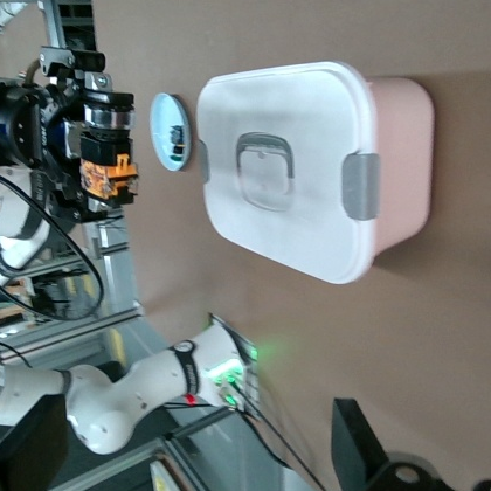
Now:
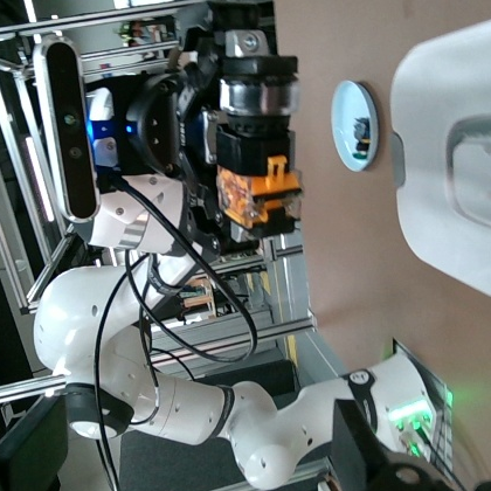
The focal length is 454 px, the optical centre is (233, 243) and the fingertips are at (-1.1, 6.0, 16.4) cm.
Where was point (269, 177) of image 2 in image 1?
[118, 166]
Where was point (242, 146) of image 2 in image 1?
[101, 147]
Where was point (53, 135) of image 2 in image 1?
out of view
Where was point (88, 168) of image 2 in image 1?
out of view
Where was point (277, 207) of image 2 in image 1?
[123, 186]
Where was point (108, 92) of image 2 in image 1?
out of view
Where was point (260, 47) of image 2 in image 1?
[107, 84]
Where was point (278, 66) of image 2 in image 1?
[122, 99]
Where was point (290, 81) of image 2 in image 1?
[129, 109]
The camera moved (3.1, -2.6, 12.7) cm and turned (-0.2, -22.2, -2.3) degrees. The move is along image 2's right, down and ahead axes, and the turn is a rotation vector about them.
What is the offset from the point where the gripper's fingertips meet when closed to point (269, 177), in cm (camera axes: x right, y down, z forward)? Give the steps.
Same point in image 1: (118, 166)
Lens distortion: small
With the camera's turn undone = (118, 166) rotated by (0.2, 22.2, 2.3) degrees = (300, 165)
Parallax in x = 300 − 269 = 31 px
Pixels from centre = 300 − 233 = 67 px
Depth = (focal length × move right − pixels from centre × move ahead) / parallax = (454 × 3.1 − 67 × 12.7) / 31 = (1407.4 − 850.9) / 31 = 556.5 / 31 = 18.0 cm
Right of the camera = (x − centre x) × depth / focal length = (269 − 233) × 18.0 / 454 = 1.4 cm
Down from the camera = (y − centre y) × depth / focal length = (177 − 243) × 18.0 / 454 = -2.6 cm
Offset = (right, down, depth) − fingertips = (1.4, -2.6, 18.0) − (-1.1, 6.0, 16.4) = (2.5, -8.6, 1.6) cm
If I closed now, would that point be between the fingertips? no
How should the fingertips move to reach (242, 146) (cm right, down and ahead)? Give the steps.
Same point in image 1: (101, 147)
Lens distortion: small
With the camera's turn undone = (101, 147) rotated by (0.2, 22.2, 2.3) degrees = (284, 147)
Parallax in x = 284 − 242 = 42 px
Pixels from centre = 284 − 233 = 51 px
Depth = (focal length × move right − pixels from centre × move ahead) / parallax = (454 × 3.1 − 51 × 12.7) / 42 = (1407.4 − 647.7) / 42 = 759.7 / 42 = 18.1 cm
Right of the camera = (x − centre x) × depth / focal length = (242 − 233) × 18.1 / 454 = 0.4 cm
Down from the camera = (y − centre y) × depth / focal length = (146 − 243) × 18.1 / 454 = -3.9 cm
Offset = (right, down, depth) − fingertips = (0.4, -3.9, 18.1) − (-1.1, 6.0, 16.4) = (1.5, -9.9, 1.7) cm
If I closed now, would that point be between the fingertips? no
